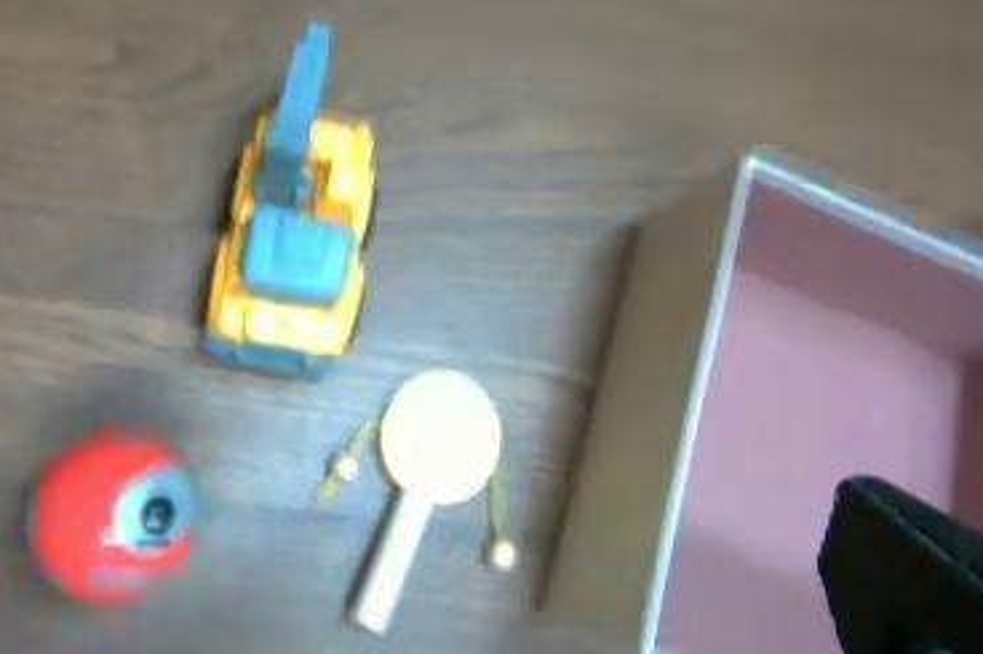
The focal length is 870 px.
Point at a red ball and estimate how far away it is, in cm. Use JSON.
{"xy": [116, 492], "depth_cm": 28.6}
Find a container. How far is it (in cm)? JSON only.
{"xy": [834, 353], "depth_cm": 43.2}
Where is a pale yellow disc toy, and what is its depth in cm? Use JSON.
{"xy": [442, 431], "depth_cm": 36.6}
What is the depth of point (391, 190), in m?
0.408
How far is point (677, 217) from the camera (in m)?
0.392
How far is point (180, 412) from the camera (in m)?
0.353
